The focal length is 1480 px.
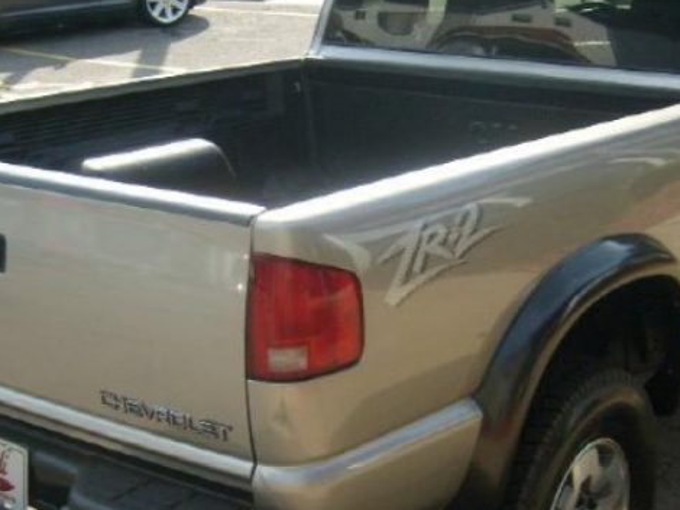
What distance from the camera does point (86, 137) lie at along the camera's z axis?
4.62m

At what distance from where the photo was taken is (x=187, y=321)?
9.86ft

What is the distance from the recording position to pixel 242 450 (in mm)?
2997

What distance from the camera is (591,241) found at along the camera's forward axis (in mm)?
3614

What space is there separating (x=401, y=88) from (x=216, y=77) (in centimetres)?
64

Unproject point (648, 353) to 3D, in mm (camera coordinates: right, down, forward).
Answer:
(850, 271, 4058)

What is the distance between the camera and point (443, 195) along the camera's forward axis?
3180mm

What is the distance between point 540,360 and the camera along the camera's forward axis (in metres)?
3.35

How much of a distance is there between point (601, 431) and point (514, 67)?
168 centimetres

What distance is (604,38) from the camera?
4.81 m

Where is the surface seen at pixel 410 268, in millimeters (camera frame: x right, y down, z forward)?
(146, 27, 3066)

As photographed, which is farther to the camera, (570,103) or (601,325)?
(570,103)

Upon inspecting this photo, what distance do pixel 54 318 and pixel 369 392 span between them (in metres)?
0.73

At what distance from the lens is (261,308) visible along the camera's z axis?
2907 mm

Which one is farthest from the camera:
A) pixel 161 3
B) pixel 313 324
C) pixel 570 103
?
pixel 161 3

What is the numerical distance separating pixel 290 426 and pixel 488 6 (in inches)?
98.9

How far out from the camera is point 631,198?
376 cm

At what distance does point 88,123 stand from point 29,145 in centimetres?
27

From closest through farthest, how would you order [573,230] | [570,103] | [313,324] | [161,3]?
[313,324] → [573,230] → [570,103] → [161,3]

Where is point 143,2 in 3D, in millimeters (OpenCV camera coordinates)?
(-2175, -2807, 16476)

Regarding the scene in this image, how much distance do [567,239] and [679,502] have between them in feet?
4.91

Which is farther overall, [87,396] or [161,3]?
[161,3]
